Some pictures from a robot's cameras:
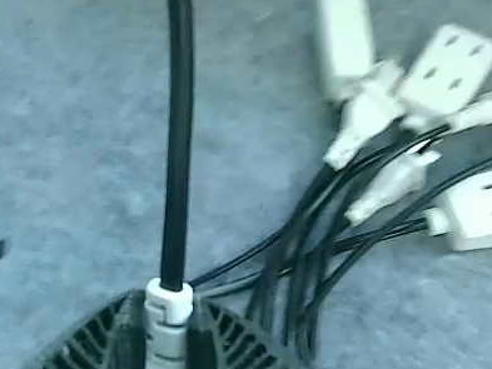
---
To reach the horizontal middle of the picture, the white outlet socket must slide left.
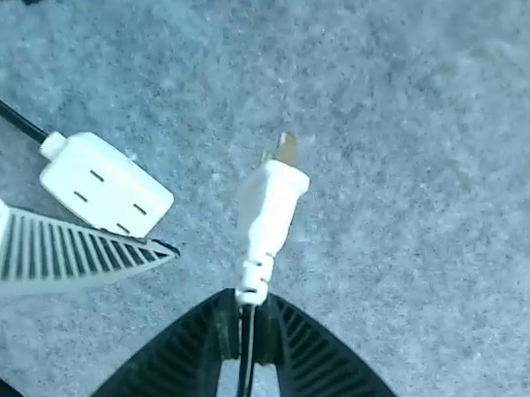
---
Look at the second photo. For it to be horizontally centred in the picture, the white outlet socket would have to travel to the right.
